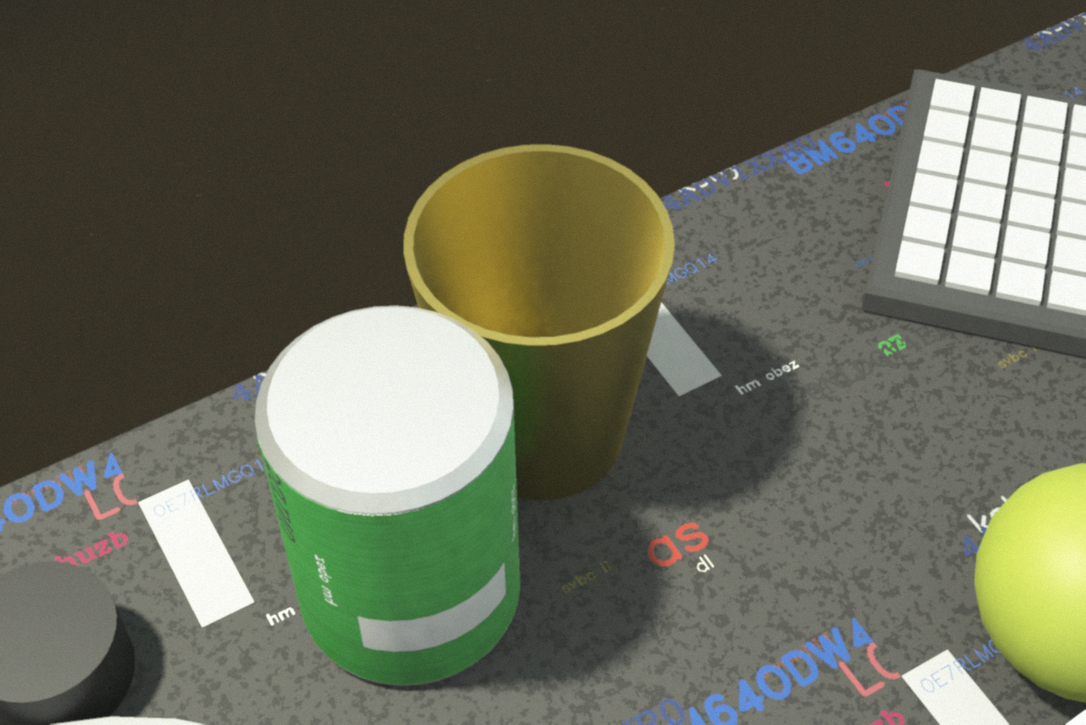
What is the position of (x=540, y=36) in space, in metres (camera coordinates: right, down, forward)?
(-0.001, -0.161, 0.805)

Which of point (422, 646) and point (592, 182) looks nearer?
point (422, 646)

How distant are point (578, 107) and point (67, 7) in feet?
0.963

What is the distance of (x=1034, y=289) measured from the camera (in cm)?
60.8

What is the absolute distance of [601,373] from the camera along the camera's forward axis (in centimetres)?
50.7

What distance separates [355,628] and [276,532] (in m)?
0.078

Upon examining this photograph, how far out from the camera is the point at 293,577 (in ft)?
1.677

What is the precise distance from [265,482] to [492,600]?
11.2 centimetres

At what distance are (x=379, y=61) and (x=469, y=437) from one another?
0.351 metres

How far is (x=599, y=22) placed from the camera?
819 millimetres

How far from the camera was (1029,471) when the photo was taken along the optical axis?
578 mm

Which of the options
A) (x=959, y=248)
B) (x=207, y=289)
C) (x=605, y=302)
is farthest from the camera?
(x=207, y=289)

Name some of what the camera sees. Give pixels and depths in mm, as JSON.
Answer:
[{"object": "can", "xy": [395, 490], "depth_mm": 443}]

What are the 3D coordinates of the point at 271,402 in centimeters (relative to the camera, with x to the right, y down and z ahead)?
(-7.7, 1.1, 46.2)

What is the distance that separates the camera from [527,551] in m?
0.559

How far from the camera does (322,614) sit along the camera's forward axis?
0.504 meters

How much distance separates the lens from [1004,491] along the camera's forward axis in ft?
1.879

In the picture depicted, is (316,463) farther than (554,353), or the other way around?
(554,353)
